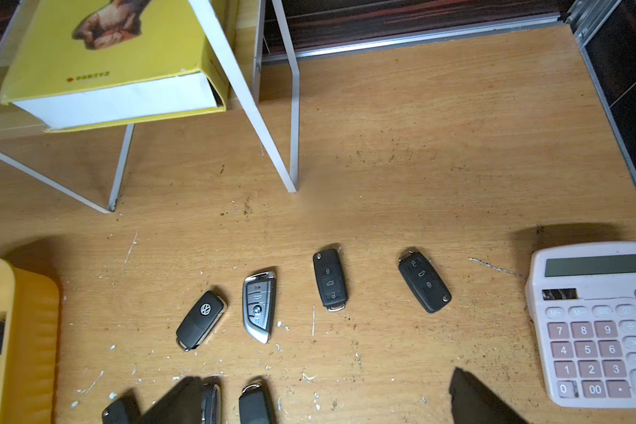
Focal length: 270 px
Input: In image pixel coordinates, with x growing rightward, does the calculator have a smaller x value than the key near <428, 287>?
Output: no
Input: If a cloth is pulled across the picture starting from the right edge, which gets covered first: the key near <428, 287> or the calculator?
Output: the calculator
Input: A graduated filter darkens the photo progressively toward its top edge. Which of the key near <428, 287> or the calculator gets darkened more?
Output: the key
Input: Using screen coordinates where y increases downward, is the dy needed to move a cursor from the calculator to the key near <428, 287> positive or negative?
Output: negative
